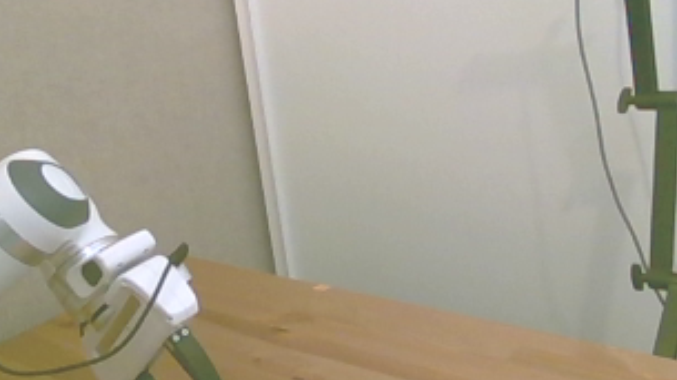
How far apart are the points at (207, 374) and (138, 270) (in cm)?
12.0
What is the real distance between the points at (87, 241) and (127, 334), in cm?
10.1
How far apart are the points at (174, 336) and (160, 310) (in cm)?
3.7
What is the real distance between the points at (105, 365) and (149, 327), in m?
0.12
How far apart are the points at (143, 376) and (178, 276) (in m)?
0.14
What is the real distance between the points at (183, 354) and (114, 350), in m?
0.10
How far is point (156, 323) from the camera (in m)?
0.83
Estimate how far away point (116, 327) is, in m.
0.89
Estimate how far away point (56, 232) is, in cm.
81.1
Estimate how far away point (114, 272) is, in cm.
83.3
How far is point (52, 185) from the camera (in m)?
0.81
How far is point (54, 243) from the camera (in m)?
0.82
